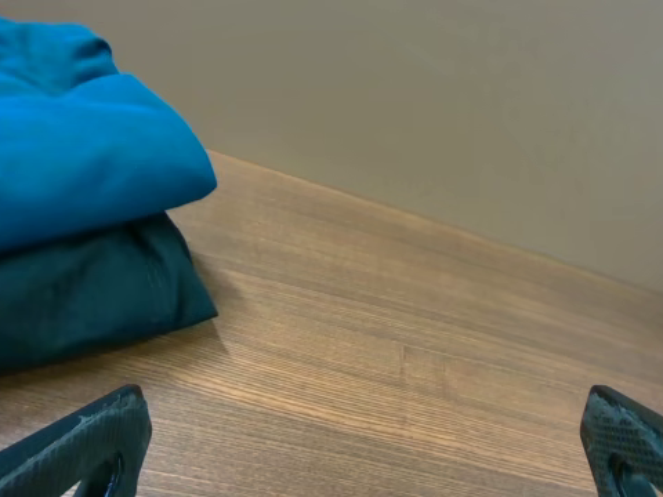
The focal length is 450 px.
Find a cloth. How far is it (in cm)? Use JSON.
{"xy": [66, 156], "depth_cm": 24.9}
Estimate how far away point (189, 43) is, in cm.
51.7
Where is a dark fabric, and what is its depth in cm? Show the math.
Location: (97, 290)
Edge pixels: (45, 245), (73, 354)
Size in pixels = sqrt((73 - 45)^2 + (354 - 245)^2) = 113 px
Physical size: about 6.2 cm
Distance from the camera = focal length * physical size / size in pixels = 450 * 6.2 / 113 = 24.7 cm
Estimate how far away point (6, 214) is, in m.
0.22
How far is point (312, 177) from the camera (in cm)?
60.0
